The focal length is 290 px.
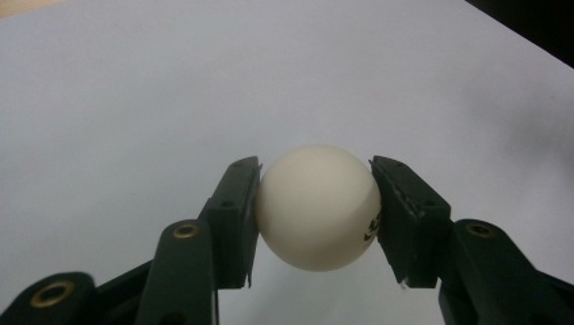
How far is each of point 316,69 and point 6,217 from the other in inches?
10.22

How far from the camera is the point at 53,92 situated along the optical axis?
8.68 inches

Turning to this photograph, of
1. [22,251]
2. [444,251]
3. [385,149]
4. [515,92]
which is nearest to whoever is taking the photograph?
[444,251]

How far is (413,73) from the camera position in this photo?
0.316 metres

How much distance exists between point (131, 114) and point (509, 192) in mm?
330

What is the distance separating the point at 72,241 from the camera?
177mm

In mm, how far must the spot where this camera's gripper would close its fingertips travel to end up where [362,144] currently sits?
156

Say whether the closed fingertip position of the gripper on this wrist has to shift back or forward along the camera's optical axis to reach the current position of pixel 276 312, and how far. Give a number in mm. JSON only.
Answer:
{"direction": "forward", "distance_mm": 68}

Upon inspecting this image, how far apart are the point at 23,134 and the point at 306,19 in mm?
275

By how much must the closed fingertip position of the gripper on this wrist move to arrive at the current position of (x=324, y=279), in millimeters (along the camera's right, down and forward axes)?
(15, 71, 83)

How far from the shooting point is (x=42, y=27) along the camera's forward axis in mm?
246

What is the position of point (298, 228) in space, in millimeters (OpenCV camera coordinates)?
(3, 16, 72)

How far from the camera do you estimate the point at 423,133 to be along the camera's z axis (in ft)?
0.910

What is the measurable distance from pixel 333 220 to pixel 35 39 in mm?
298

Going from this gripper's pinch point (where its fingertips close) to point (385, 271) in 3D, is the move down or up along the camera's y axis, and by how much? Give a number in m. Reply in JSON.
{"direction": "down", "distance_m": 0.069}

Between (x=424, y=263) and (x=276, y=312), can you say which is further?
(x=276, y=312)

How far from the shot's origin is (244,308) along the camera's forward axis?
0.179 metres

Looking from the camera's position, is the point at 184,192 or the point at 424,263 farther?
the point at 184,192

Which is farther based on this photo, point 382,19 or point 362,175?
point 382,19

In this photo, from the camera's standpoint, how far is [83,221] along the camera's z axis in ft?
0.601

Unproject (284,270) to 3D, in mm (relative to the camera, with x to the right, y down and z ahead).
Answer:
(-1, 71, 194)

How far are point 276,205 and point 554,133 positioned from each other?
38.0 cm

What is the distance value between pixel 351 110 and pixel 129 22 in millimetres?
220

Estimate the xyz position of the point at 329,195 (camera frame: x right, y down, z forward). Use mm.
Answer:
(10, 8, 72)

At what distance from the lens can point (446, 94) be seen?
311 mm

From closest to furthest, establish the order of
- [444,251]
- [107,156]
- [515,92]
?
[444,251] < [107,156] < [515,92]

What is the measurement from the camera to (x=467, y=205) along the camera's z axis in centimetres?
24.9
